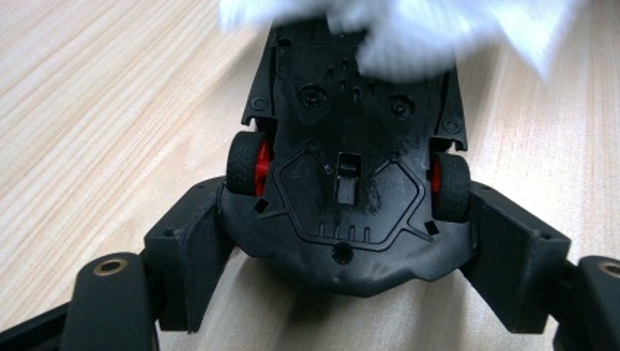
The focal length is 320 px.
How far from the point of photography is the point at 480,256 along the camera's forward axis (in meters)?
0.077

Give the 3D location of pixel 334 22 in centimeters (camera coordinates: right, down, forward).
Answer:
(0.7, -4.6, 9.5)

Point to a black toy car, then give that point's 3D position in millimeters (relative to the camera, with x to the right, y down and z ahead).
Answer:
(351, 176), at (10, 0, 79)

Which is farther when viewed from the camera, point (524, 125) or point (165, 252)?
point (524, 125)

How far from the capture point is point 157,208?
0.409 ft

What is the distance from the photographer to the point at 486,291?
0.076 m

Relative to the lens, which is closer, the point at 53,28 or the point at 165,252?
the point at 165,252

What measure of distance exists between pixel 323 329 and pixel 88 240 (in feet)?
0.311

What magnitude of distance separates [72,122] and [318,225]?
0.477ft

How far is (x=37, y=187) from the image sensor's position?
13.5cm

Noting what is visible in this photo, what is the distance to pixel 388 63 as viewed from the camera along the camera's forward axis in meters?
0.084

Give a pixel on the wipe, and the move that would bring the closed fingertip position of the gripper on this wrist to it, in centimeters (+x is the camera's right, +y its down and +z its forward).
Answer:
(408, 28), offset (1.8, -4.9, -2.4)

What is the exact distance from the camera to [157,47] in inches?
6.84

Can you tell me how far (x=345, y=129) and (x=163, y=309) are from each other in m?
0.059

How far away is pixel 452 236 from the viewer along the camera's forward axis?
0.243ft

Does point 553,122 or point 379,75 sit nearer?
point 379,75

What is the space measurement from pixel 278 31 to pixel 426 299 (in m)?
0.095

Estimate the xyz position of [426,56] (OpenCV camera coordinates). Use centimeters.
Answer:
(3.1, -3.2, 8.5)

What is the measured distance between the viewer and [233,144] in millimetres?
81
